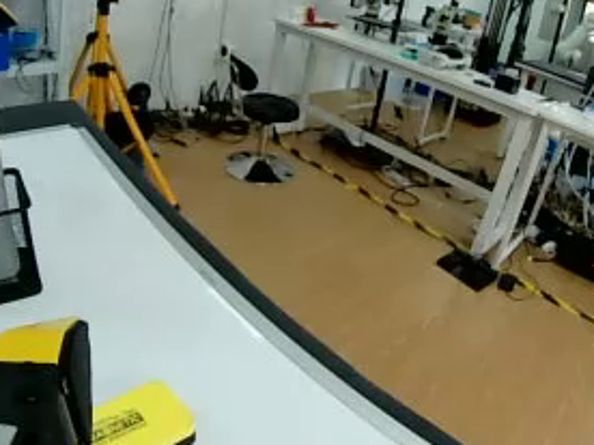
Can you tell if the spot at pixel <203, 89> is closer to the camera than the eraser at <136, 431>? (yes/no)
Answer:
no
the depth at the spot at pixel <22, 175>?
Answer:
approximately 0.550 m
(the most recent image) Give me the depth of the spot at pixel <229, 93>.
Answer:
approximately 3.003 m
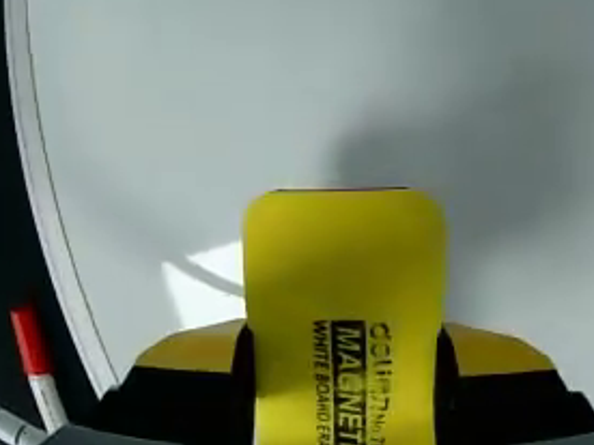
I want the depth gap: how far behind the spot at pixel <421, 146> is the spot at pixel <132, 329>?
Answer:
approximately 0.029 m
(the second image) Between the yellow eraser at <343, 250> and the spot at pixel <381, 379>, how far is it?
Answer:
approximately 0.032 m
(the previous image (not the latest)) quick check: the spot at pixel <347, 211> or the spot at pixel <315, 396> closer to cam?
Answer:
the spot at pixel <315, 396>
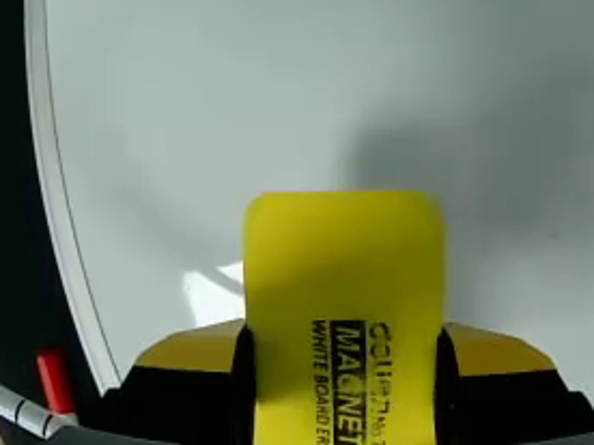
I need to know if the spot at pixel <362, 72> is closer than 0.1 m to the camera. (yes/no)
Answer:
no
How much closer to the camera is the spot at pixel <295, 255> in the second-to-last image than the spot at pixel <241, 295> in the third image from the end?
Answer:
0.348 m
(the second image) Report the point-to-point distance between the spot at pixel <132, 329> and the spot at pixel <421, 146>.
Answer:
approximately 0.155 m
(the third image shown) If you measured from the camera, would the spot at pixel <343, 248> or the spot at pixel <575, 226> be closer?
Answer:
the spot at pixel <343, 248>
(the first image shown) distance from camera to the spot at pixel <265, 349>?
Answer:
approximately 0.390 m
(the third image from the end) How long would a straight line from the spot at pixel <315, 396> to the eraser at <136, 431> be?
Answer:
approximately 0.145 m
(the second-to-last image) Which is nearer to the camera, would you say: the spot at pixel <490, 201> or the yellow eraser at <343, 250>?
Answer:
the yellow eraser at <343, 250>
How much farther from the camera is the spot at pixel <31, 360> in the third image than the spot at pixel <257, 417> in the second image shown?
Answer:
0.132 m
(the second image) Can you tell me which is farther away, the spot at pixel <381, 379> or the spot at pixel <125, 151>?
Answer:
the spot at pixel <125, 151>
